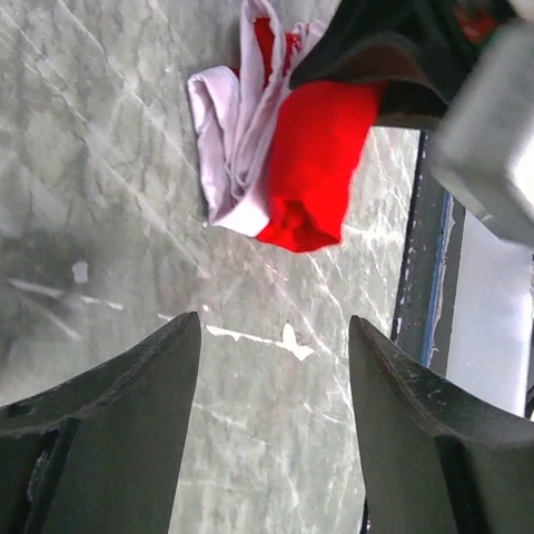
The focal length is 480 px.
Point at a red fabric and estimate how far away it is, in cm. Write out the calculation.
Location: (328, 110)
Edges: (288, 250), (337, 83)
Span in pixels = √((337 − 288)² + (250 − 83)²) = 174 px
Actual span ≈ 7.7 cm
Distance from the camera = focal length × actual span ÷ span in pixels = 480 × 7.7 ÷ 174 = 21.2 cm
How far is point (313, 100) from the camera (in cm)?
19.9
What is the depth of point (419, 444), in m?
0.067
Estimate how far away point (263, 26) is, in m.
0.223
